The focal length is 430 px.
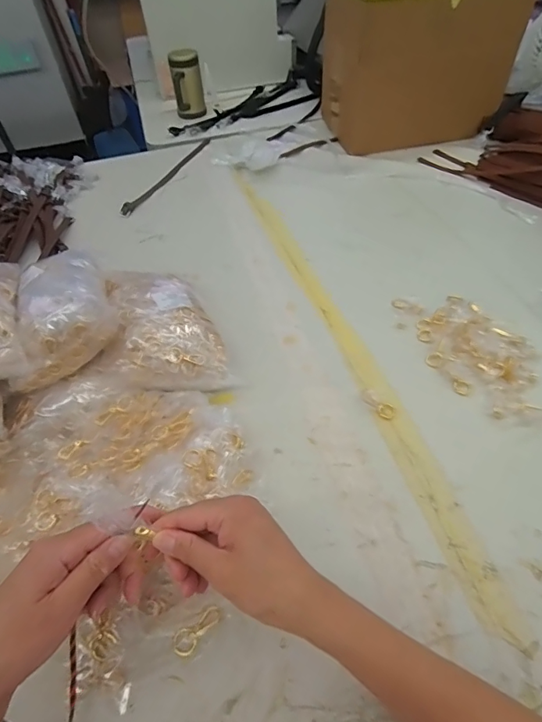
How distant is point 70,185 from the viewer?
3.327 ft

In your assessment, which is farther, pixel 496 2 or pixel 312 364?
pixel 496 2

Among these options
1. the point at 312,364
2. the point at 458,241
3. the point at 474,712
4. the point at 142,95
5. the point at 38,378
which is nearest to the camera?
the point at 474,712

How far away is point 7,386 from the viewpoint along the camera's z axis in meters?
0.53

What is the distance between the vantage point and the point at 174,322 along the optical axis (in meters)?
0.59

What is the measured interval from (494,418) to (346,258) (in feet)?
1.31

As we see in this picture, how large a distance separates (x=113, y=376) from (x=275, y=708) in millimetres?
382

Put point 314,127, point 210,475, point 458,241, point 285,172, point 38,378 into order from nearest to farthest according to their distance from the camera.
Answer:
point 210,475
point 38,378
point 458,241
point 285,172
point 314,127

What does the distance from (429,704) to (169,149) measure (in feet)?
4.02

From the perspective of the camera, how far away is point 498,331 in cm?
61.6

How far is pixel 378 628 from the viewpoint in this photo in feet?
1.02

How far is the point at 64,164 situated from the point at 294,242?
673 millimetres

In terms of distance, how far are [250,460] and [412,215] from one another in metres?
0.66

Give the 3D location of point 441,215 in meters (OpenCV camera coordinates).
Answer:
(0.355, -0.304, 0.895)

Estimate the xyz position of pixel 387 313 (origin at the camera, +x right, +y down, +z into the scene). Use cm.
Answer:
(18.8, -7.7, 69.1)

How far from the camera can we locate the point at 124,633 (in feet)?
1.31

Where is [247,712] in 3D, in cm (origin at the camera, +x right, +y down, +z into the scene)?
(-2.0, 29.9, 36.4)

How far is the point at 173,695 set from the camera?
1.244 feet

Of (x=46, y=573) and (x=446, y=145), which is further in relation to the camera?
(x=446, y=145)

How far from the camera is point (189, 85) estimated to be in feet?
4.05

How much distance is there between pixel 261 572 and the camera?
317mm

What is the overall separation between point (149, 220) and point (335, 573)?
0.79 meters

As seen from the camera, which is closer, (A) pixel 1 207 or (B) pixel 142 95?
(A) pixel 1 207
